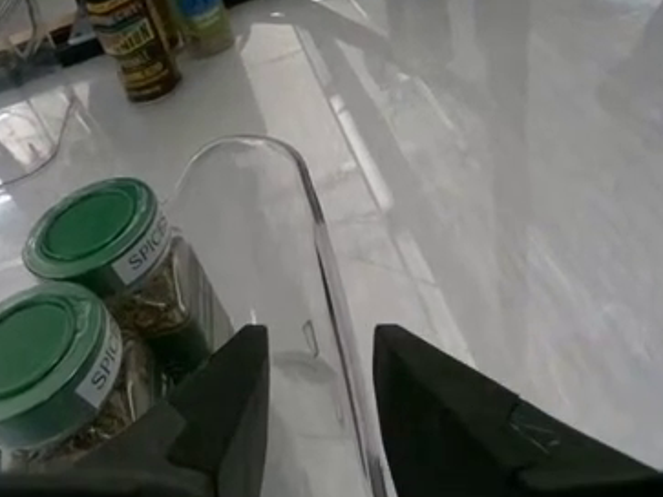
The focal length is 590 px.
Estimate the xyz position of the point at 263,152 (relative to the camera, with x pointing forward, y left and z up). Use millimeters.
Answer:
(383, 45, 62)

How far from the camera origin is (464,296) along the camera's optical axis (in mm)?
268

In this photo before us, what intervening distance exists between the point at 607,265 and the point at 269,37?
350 mm

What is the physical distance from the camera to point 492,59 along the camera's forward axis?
0.402 metres

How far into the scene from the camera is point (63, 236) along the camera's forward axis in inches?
6.85

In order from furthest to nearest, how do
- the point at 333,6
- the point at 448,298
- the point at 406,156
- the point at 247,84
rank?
1. the point at 333,6
2. the point at 247,84
3. the point at 406,156
4. the point at 448,298

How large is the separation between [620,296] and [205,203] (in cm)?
22.5

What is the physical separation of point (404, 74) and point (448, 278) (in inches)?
7.47

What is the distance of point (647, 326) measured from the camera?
0.241 meters

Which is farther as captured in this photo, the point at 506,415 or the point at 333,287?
the point at 333,287

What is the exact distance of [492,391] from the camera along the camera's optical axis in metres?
0.080

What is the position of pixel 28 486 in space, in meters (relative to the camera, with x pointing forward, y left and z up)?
(0.033, 0.018, -0.014)

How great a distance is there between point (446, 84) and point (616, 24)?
0.377 feet

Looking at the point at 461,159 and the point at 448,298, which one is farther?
the point at 461,159

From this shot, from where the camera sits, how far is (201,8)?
1.577ft

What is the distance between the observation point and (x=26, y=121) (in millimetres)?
501

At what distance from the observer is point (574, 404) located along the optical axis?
0.224m

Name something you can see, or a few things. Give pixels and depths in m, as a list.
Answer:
- green-lidded jars (72, 302): 0.152 m
